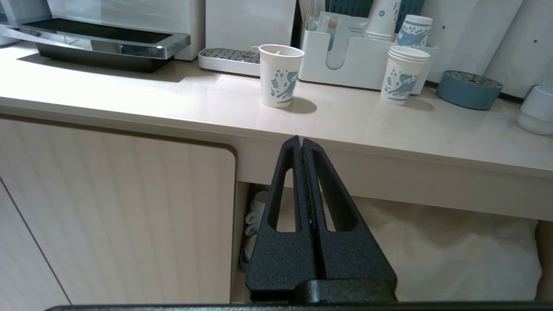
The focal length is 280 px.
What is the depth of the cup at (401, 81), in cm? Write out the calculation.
Physical size ~ 11.3 cm
Opposite edges: (396, 104), (410, 47)
Size in the image = sqrt((410 - 396)**2 + (104 - 47)**2) = 59 px
Depth = focal length * physical size / size in the image = 280 * 11.3 / 59 = 53.6 cm
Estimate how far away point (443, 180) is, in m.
0.446
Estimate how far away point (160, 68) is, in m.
0.573
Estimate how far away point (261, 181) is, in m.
0.473
